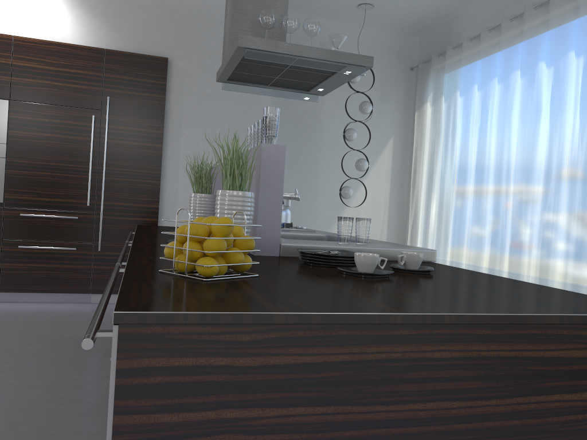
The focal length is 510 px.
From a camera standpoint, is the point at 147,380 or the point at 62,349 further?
the point at 62,349

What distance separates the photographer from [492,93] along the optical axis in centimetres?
529

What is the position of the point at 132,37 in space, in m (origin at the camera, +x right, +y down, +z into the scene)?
(-1.61, -1.82, 5.07)

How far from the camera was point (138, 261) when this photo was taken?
156 cm

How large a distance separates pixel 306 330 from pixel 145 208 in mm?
4436

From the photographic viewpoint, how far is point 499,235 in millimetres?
5030

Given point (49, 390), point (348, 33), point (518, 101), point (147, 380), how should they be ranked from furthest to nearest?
point (348, 33), point (518, 101), point (49, 390), point (147, 380)

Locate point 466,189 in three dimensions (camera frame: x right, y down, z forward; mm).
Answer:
(1914, -338, 5611)

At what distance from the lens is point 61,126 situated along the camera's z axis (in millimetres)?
4852

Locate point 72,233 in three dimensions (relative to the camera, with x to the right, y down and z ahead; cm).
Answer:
(-214, 13, 492)

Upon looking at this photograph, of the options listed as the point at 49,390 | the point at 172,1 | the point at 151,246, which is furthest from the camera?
the point at 172,1

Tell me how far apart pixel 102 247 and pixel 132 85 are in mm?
1622

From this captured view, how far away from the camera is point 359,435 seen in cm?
98

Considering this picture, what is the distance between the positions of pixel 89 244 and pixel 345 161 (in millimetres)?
3333

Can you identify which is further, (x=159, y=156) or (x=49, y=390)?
(x=159, y=156)

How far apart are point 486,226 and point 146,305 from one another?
16.1 ft

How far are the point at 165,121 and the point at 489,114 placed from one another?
3358 mm

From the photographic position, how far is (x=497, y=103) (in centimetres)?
512

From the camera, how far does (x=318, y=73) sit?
3.66 metres

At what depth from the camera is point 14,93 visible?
4.73 m

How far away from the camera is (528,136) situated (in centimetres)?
471

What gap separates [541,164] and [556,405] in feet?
12.9

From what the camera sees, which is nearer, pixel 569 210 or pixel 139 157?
pixel 569 210
